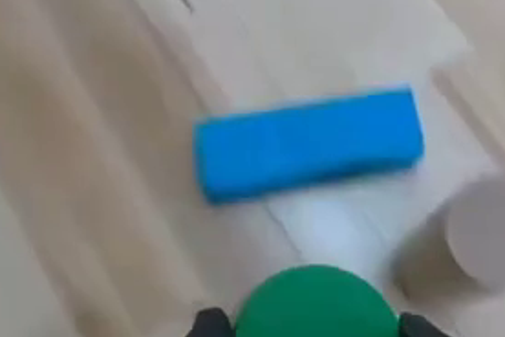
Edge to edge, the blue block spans 2.7 cm.
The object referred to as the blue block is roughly 7.8 cm long.
